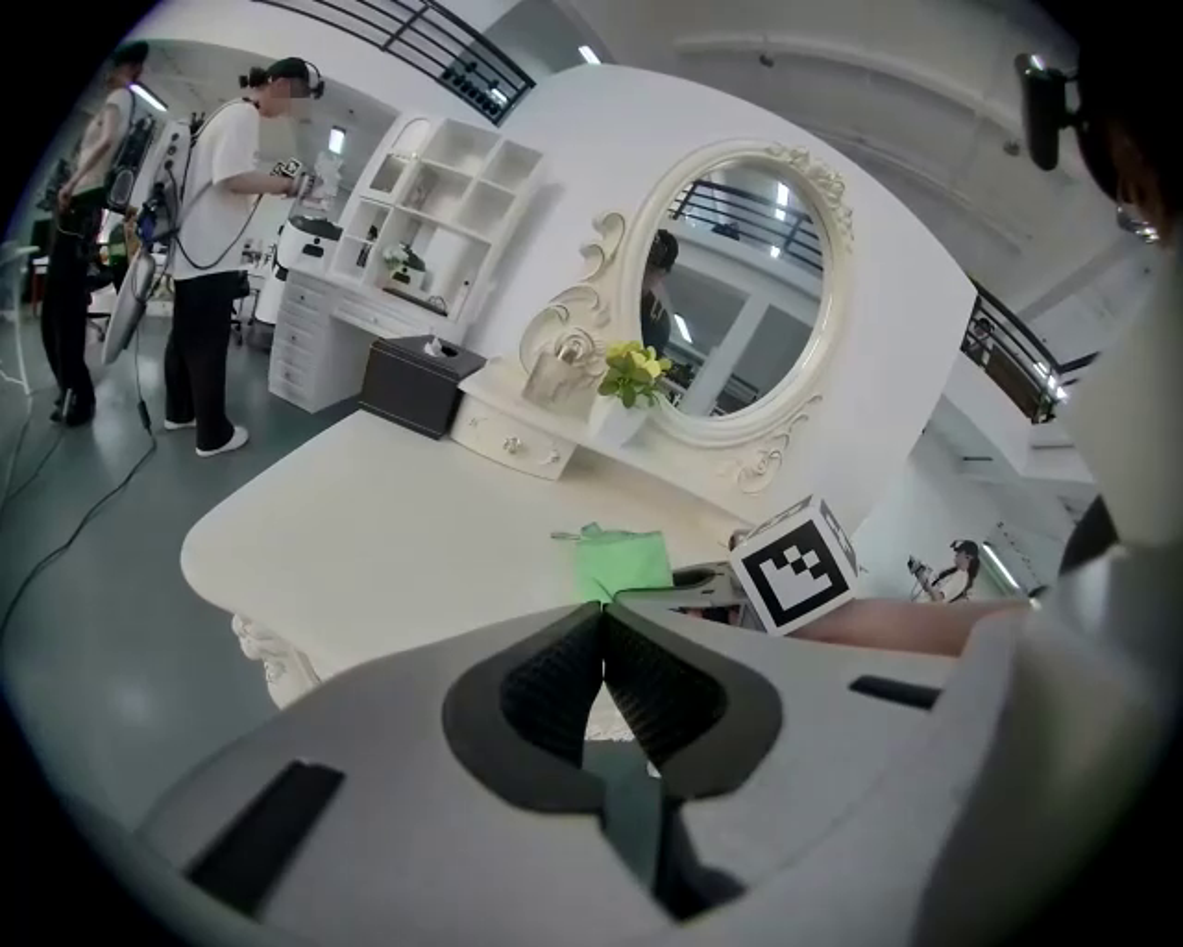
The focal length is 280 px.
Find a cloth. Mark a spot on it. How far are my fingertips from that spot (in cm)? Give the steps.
Where the fingertips would meet: at (613, 597), depth ≈ 11.0 cm
Cloth: at (620, 561), depth ≈ 26.2 cm
Ahead = object depth - fingertip depth = 26.2 - 11.0 = 15.2 cm
Right of the fingertips ≈ 1.7 cm
Down from the fingertips ≈ 3.6 cm
Straight-line distance = sqrt(ahead^2 + right^2 + down^2) = sqrt(15.2^2 + 1.7^2 + 3.6^2) = 15.7 cm
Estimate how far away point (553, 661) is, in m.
0.07
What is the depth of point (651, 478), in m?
0.59
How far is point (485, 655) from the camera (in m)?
0.07
